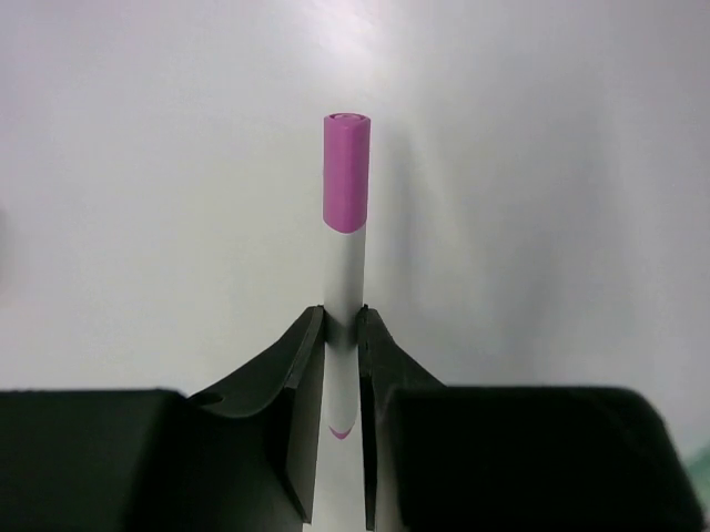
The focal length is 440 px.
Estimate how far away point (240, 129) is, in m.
0.186
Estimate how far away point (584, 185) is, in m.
0.172
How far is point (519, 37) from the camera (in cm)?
15.8
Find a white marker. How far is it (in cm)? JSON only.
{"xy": [346, 143], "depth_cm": 11.1}
